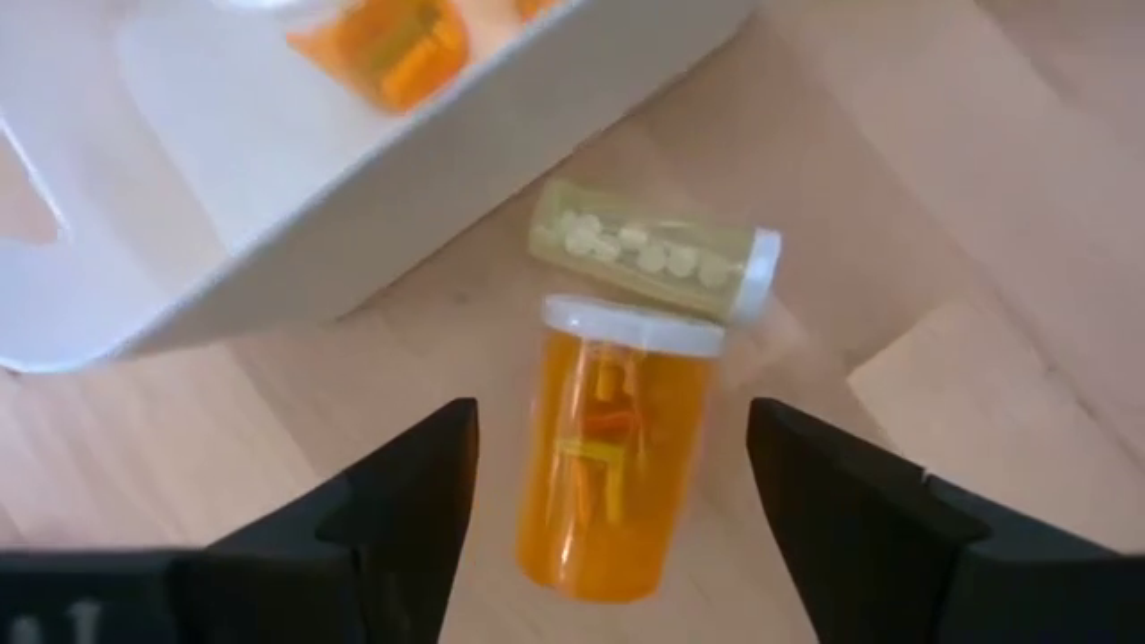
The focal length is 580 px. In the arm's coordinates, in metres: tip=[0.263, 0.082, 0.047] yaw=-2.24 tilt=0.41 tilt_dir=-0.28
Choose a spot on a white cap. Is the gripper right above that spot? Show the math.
White cap: pixel (754, 294)
Going straight down, the gripper lands at: (632, 408)
Error right in the picture ≈ 0.029 m
Error up in the picture ≈ 0.027 m
Picture right, in the arm's axes = (cos(yaw), sin(yaw)) = (cos(-2.24), sin(-2.24)) = (-0.620, -0.784)
Picture up, in the arm's axes = (-sin(yaw), cos(yaw)) = (0.784, -0.620)
Move = error right × picture right + error up × picture up = 0.029 × (-0.620, -0.784) + 0.027 × (0.784, -0.620) = (0.003, -0.039) m
Goal = tip + move = (0.263, 0.082) + (0.003, -0.039) = (0.266, 0.043) m
Distance to move = √(0.003² + (-0.039)²) = 0.039 m
Lined up (within 0.02 m)? 0.039 ≥ 0.02, so no
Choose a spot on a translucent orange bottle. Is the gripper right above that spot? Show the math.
Translucent orange bottle: pixel (630, 356)
Going straight down, the gripper lands at: (632, 408)
Error right in the picture ≈ -0.001 m
Error up in the picture ≈ 0.012 m
Picture right, in the arm's axes = (cos(yaw), sin(yaw)) = (cos(-2.24), sin(-2.24)) = (-0.620, -0.784)
Picture up, in the arm's axes = (-sin(yaw), cos(yaw)) = (0.784, -0.620)
Move = error right × picture right + error up × picture up = -0.001 × (-0.620, -0.784) + 0.012 × (0.784, -0.620) = (0.010, -0.007) m
Goal = tip + move = (0.263, 0.082) + (0.010, -0.007) = (0.273, 0.075) m
Distance to move = √(0.010² + (-0.007)²) = 0.012 m
Lined up (within 0.02 m)? 0.012 < 0.02, so yes
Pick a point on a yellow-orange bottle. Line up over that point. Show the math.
Yellow-orange bottle: pixel (387, 45)
Going straight down, the gripper lands at: (632, 408)
Error right in the picture ≈ -0.069 m
Error up in the picture ≈ 0.096 m
Picture right, in the arm's axes = (cos(yaw), sin(yaw)) = (cos(-2.24), sin(-2.24)) = (-0.620, -0.784)
Picture up, in the arm's axes = (-sin(yaw), cos(yaw)) = (0.784, -0.620)
Move = error right × picture right + error up × picture up = -0.069 × (-0.620, -0.784) + 0.096 × (0.784, -0.620) = (0.118, -0.005) m
Goal = tip + move = (0.263, 0.082) + (0.118, -0.005) = (0.381, 0.077) m
Distance to move = √(0.118² + (-0.005)²) = 0.118 m
Already lined up (within 0.02 m)? 0.118 ≥ 0.02, so no
